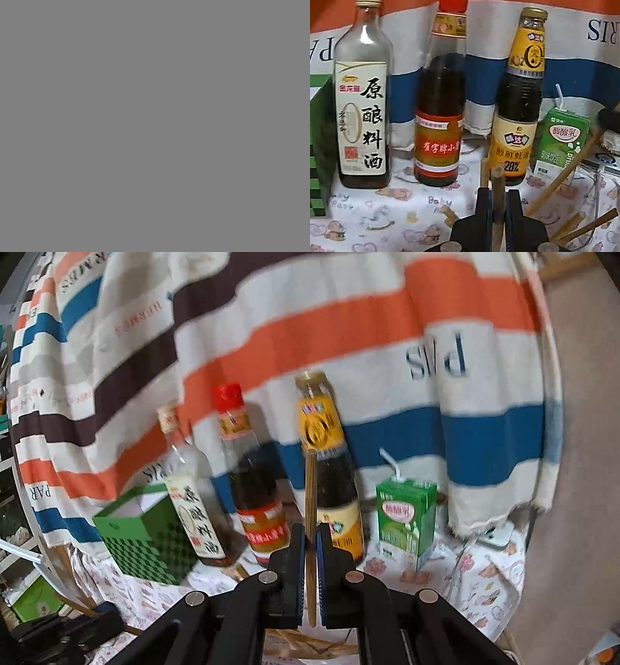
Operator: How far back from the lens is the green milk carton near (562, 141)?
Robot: 38 centimetres
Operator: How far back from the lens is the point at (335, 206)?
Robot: 29 centimetres
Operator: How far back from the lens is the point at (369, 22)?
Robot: 27 centimetres
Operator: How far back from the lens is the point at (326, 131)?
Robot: 28 centimetres
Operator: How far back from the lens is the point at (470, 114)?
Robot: 38 centimetres
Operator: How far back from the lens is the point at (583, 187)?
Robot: 41 centimetres
